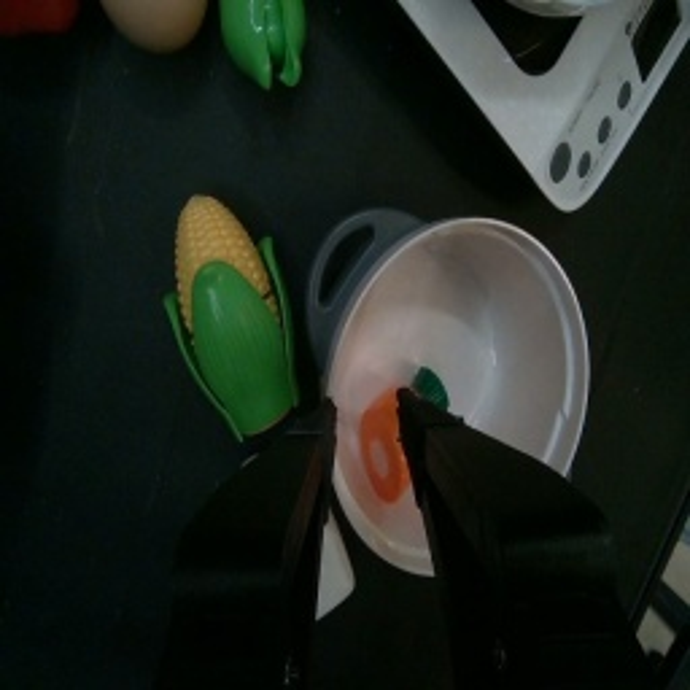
- I need the actual distance from the spot at pixel (60, 610) to the white bowl at (526, 273), not the on-screen one.
1. 110.3 centimetres 2. 24.8 centimetres 3. 232.4 centimetres 4. 52.3 centimetres
- 2. 24.8 centimetres
- From where this photo was taken, how far away is the white bowl at (526, 273)?
1. 17.9 centimetres 2. 36.0 centimetres
- 1. 17.9 centimetres
- Which is nearer to us in this shot, the spot at pixel (667, 95) or the corn cob at (233, 311)?
1. the corn cob at (233, 311) 2. the spot at pixel (667, 95)
- 1. the corn cob at (233, 311)
- What's the range from the camera to the spot at pixel (470, 144)?
1. 19.5 centimetres 2. 12.1 centimetres 3. 31.5 centimetres 4. 50.8 centimetres
- 1. 19.5 centimetres
- Who's closer to the camera, the spot at pixel (168, 33) or the spot at pixel (60, 610)?
1. the spot at pixel (60, 610) 2. the spot at pixel (168, 33)
- 2. the spot at pixel (168, 33)
